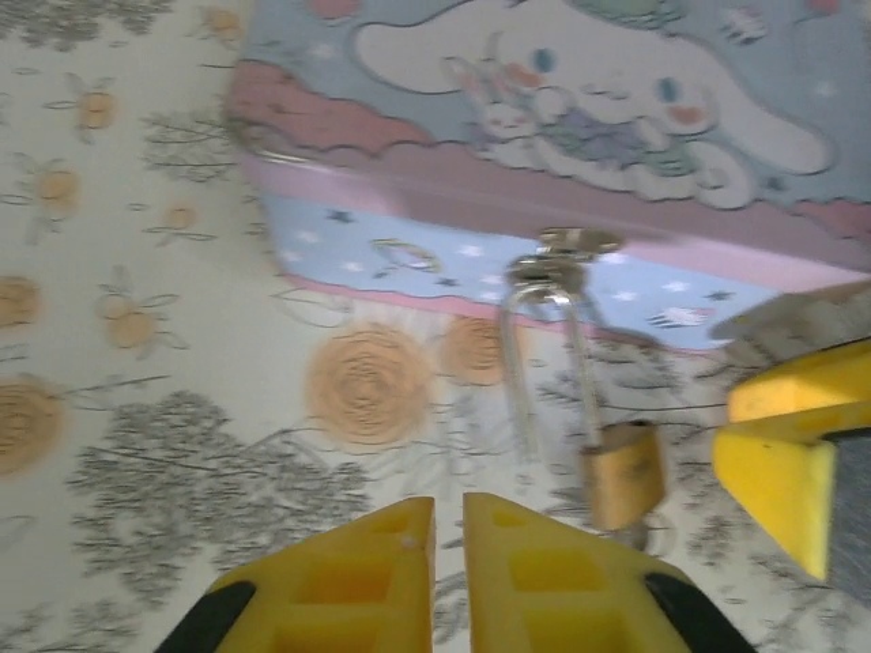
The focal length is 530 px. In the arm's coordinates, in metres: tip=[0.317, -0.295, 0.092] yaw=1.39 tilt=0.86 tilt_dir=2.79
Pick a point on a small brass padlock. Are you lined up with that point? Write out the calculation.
Small brass padlock: pixel (623, 472)
Where the gripper would land, going straight down: (402, 532)
Offset right in the picture: about 0.064 m
Offset up in the picture: about 0.016 m
Picture right, in the arm's axes = (cos(yaw), sin(yaw)) = (cos(1.39), sin(1.39)) = (0.180, 0.984)
Picture up, in the arm's axes = (-sin(yaw), cos(yaw)) = (-0.984, 0.180)
Move = offset right * picture right + offset up * picture up = 0.064 * (0.180, 0.984) + 0.016 * (-0.984, 0.180) = (-0.004, 0.066) m
Target = tip + move = (0.317, -0.295) + (-0.004, 0.066) = (0.313, -0.229) m
Distance to move = sqrt((-0.004)^2 + 0.066^2) = 0.066 m
Lined up (within 0.02 m)? 0.066 >= 0.02, so no
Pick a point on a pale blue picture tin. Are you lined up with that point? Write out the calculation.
Pale blue picture tin: pixel (572, 82)
Where the gripper would land, going straight down: (402, 532)
Offset right in the picture: about 0.033 m
Offset up in the picture: about 0.105 m
Picture right, in the arm's axes = (cos(yaw), sin(yaw)) = (cos(1.39), sin(1.39)) = (0.180, 0.984)
Picture up, in the arm's axes = (-sin(yaw), cos(yaw)) = (-0.984, 0.180)
Move = offset right * picture right + offset up * picture up = 0.033 * (0.180, 0.984) + 0.105 * (-0.984, 0.180) = (-0.097, 0.051) m
Target = tip + move = (0.317, -0.295) + (-0.097, 0.051) = (0.220, -0.244) m
Distance to move = sqrt((-0.097)^2 + 0.051^2) = 0.110 m
Lined up (within 0.02 m)? 0.110 >= 0.02, so no
